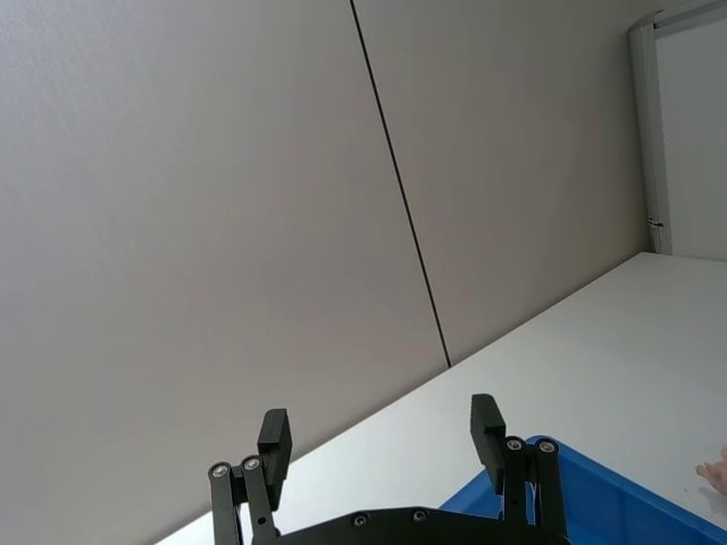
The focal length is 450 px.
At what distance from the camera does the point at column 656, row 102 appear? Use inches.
25.6 inches.
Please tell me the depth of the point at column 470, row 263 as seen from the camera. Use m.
I'd say 0.600 meters.
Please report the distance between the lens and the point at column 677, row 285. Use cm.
Close to 62.7 centimeters.
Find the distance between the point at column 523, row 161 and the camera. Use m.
It's roughly 0.614 meters from the lens.
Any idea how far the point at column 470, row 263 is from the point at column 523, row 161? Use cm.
Around 16.0 centimeters, point to point.
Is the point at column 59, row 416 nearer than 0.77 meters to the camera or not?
Yes.
